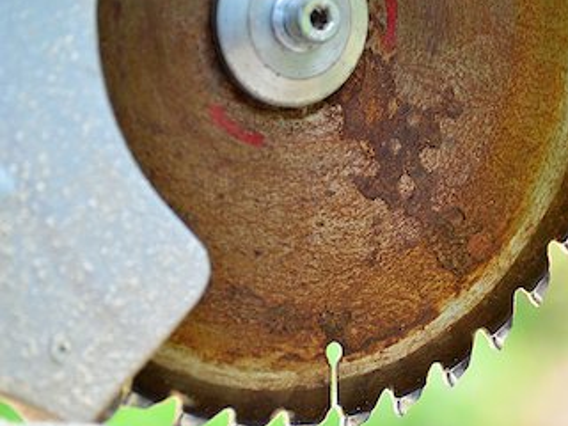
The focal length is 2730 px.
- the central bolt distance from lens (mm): 869
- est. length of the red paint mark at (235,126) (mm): 21
